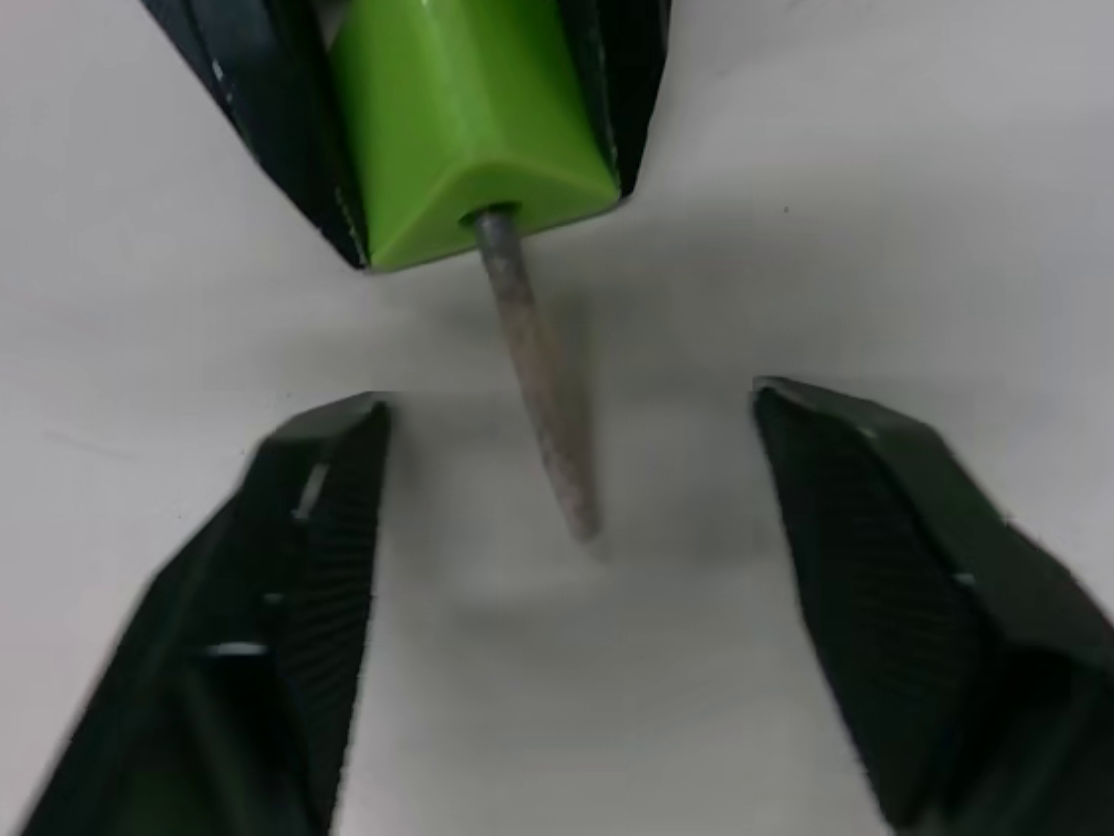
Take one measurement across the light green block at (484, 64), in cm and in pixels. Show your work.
Actual size ≈ 2.7 cm
Edge pixels: (341, 104), (565, 43)
Apparent size = √((565 − 341)² + (104 − 43)²) = 232 px
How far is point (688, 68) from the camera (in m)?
0.10
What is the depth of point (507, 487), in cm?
10.0
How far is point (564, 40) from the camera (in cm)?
9.0
